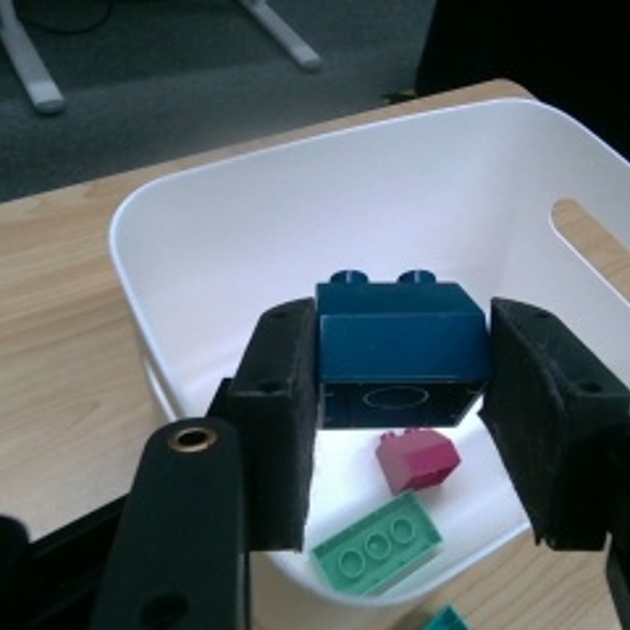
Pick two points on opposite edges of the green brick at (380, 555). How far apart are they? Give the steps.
True span ≈ 3.4 cm
Edge pixels: (358, 520), (396, 580)
Apparent span = √((396 - 358)² + (580 - 520)²) = 71 px
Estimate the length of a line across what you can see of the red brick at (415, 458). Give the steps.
True span ≈ 4.3 cm
Edge pixels: (380, 465), (458, 451)
Apparent span = √((458 - 380)² + (465 - 451)²) = 79 px
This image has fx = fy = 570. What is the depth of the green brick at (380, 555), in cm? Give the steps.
Depth = focal length × true span / apparent span = 570 × 3.4 / 71 = 27.3 cm
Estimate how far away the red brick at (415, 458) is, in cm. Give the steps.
Depth = focal length × true span / apparent span = 570 × 4.3 / 79 = 31.0 cm
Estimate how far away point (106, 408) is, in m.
0.320
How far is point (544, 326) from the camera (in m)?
0.091
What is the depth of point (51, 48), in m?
1.529
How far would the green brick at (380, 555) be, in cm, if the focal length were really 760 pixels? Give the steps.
Depth = focal length × true span / apparent span = 760 × 3.4 / 71 = 36.4 cm
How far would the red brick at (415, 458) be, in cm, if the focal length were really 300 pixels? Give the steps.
Depth = focal length × true span / apparent span = 300 × 4.3 / 79 = 16.3 cm
